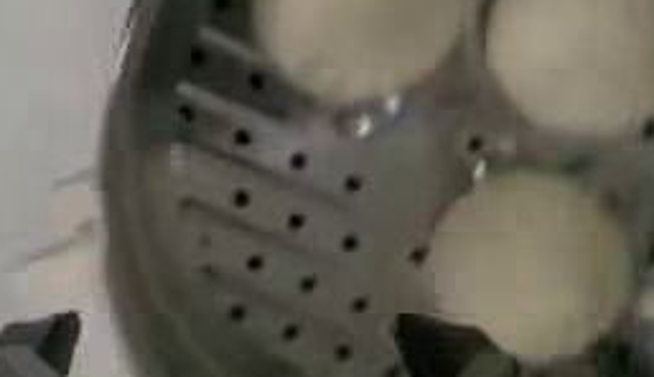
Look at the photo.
(1) So how far away from us is the point at x=245, y=161 in this picture, in metres?
Solution: Around 0.337 m
(2) please estimate depth for the point at x=393, y=222
I need it in metres.
Solution: Around 0.355 m
(3) Please give distance of the point at x=393, y=222 from the point at x=194, y=24. I need it in metres.
Solution: Around 0.116 m
